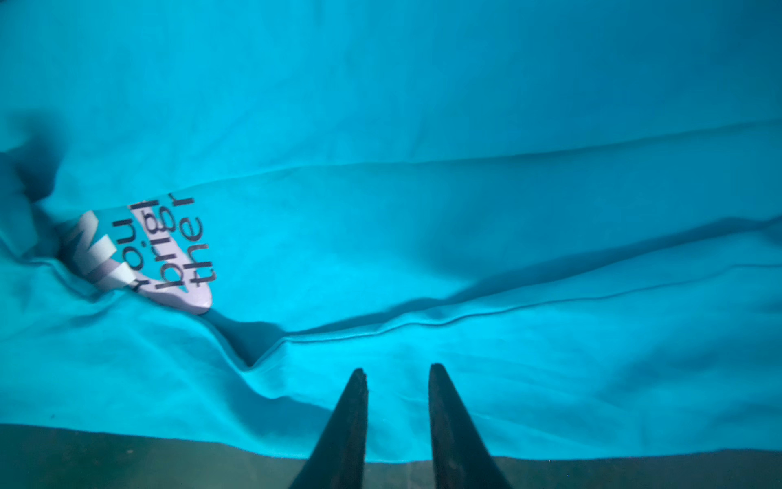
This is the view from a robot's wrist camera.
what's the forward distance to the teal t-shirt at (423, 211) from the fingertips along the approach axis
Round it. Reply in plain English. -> 2 in in the pointing direction.
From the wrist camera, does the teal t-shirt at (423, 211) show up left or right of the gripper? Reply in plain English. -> Hmm, right.
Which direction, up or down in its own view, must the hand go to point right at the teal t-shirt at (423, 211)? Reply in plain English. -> Go up.
